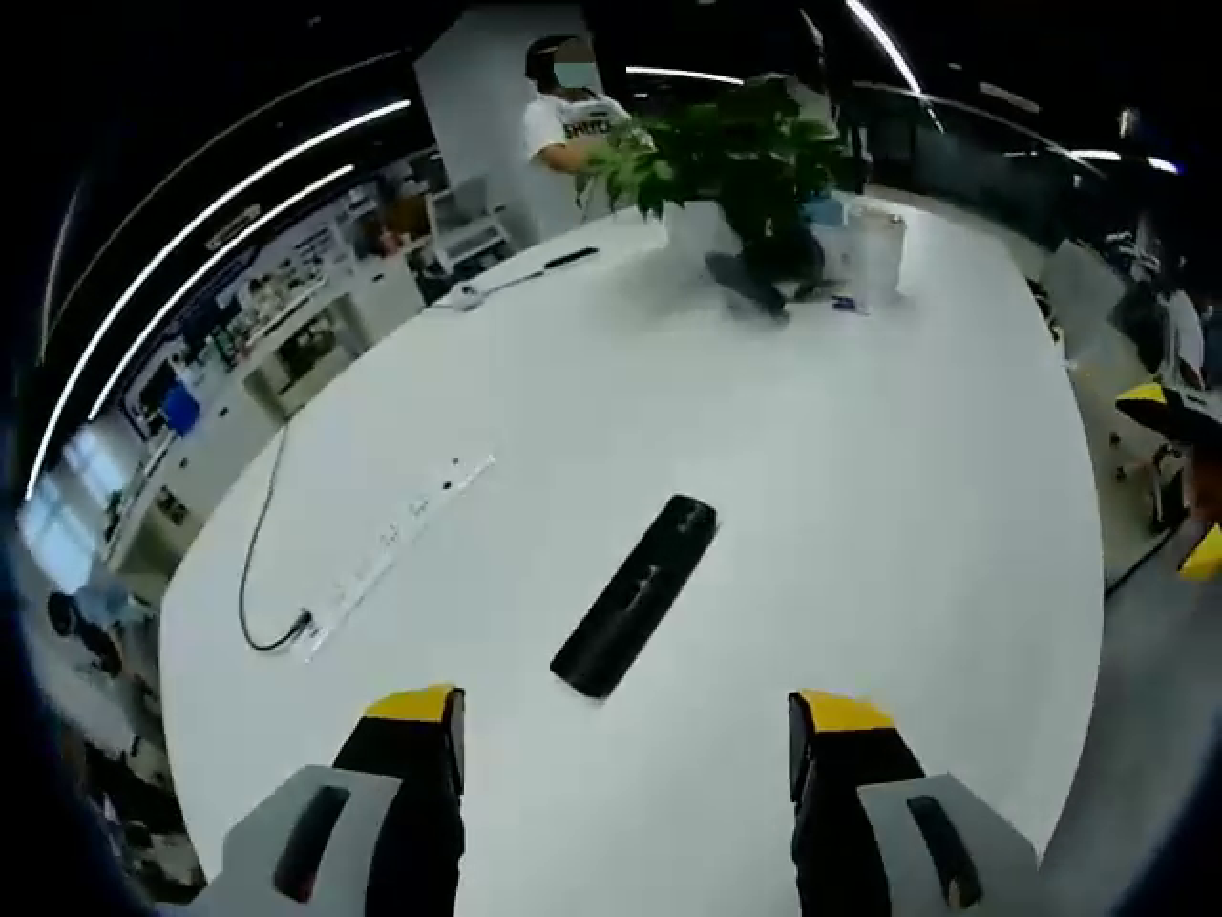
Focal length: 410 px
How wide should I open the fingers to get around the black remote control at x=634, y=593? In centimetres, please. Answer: 4.0 cm
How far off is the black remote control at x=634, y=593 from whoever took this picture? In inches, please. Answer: 9.9 in
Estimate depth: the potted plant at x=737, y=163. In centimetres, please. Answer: 36.1 cm
